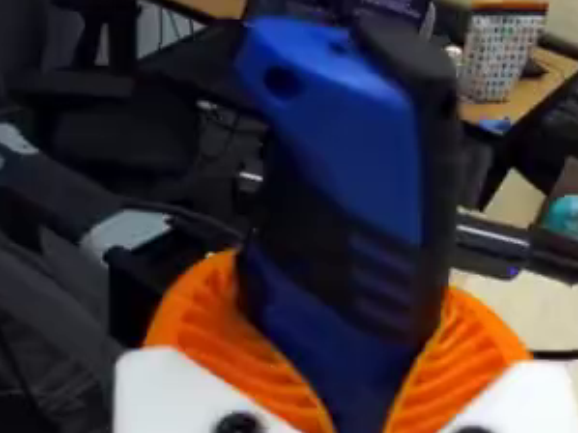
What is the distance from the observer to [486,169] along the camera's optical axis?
1.385m

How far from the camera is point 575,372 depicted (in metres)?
0.661

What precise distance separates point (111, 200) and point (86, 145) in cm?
123.4

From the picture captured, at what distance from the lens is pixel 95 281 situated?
0.415 metres

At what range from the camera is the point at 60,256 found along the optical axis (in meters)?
0.429

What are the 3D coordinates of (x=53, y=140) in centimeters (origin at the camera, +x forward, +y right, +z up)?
(162.1, -51.4, 16.7)

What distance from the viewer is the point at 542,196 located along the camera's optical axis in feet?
3.701

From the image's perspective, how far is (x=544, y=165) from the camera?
2336mm

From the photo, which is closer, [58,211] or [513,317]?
[58,211]

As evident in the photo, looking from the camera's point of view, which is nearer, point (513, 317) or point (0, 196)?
point (0, 196)

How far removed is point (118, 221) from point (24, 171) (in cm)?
7.9

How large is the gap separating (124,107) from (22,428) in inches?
30.28

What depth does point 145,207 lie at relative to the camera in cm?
44.3

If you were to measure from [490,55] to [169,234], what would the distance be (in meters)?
1.141

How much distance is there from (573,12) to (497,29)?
0.962m

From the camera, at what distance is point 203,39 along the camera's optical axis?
46.36 inches

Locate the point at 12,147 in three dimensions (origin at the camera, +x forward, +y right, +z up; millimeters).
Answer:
(484, -179, 45)

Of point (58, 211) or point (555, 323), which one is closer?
point (58, 211)

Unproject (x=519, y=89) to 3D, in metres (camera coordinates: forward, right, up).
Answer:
(1.549, 0.514, 0.284)

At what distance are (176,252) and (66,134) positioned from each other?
1324 millimetres

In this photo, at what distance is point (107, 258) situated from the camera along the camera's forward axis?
0.398 m
